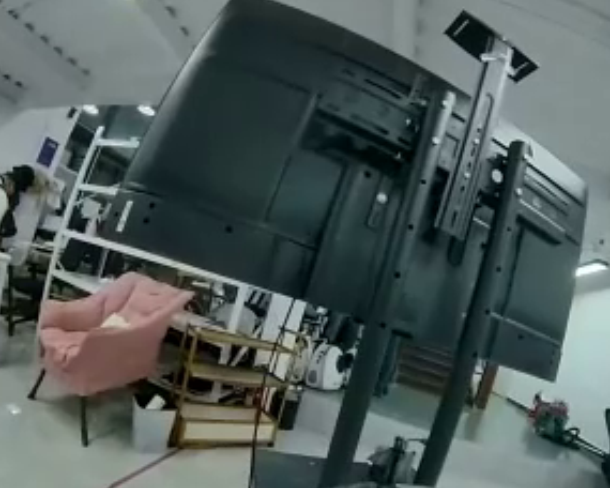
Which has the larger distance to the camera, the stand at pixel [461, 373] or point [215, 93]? point [215, 93]
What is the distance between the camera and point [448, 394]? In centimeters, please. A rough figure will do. roughly 55 cm
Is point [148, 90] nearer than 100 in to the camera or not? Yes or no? no
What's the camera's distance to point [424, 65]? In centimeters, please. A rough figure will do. roughly 228 cm
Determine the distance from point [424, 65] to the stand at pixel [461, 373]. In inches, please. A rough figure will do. roughly 95 in
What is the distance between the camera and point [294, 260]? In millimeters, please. roughly 634 mm
